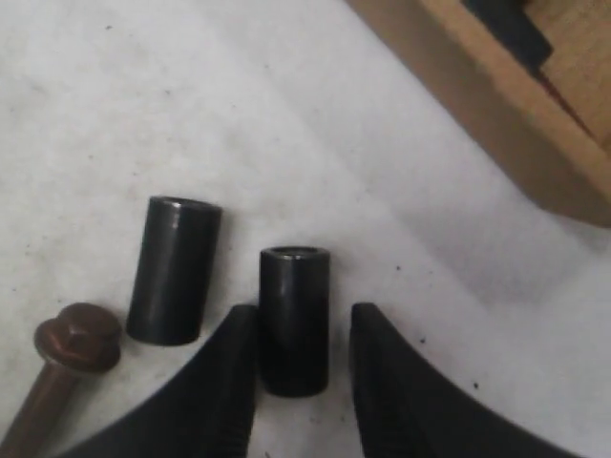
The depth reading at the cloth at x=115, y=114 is 4.9 inches.
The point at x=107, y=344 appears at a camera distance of 4.5 inches.
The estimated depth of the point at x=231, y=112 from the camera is 4.9 inches.
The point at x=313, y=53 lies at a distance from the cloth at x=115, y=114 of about 2.2 inches.
